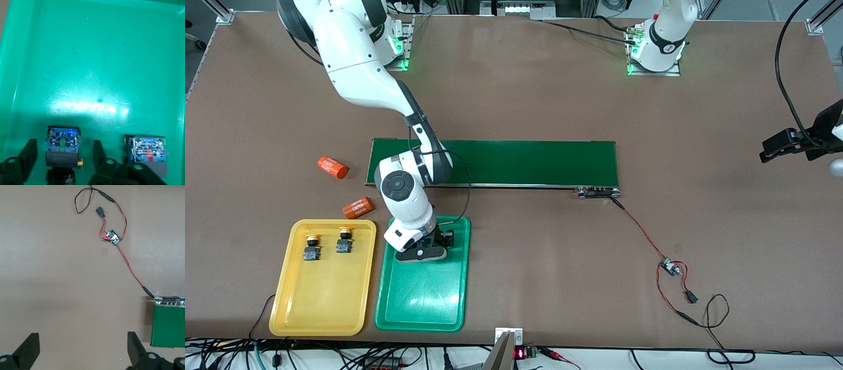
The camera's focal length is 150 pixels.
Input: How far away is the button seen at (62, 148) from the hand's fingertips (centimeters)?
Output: roughly 1.8 centimetres
